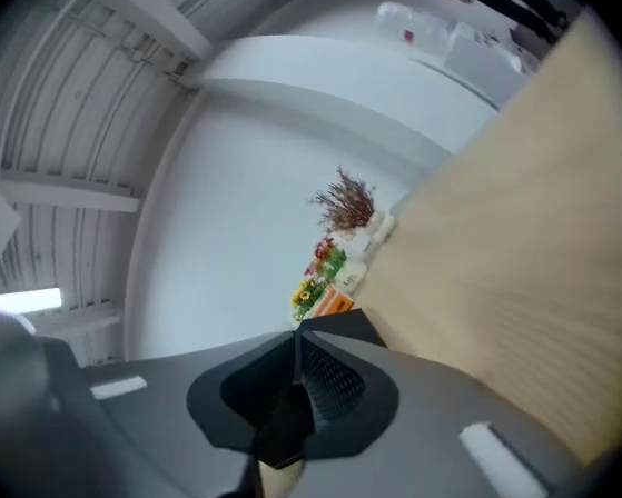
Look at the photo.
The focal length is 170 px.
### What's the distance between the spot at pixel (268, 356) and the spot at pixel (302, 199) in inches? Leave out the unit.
39.5

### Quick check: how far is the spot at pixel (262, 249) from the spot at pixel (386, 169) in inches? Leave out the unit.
36.1

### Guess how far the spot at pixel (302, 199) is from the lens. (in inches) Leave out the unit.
39.9

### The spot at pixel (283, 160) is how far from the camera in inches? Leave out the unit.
39.9

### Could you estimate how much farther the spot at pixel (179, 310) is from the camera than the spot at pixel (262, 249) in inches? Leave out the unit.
8.8

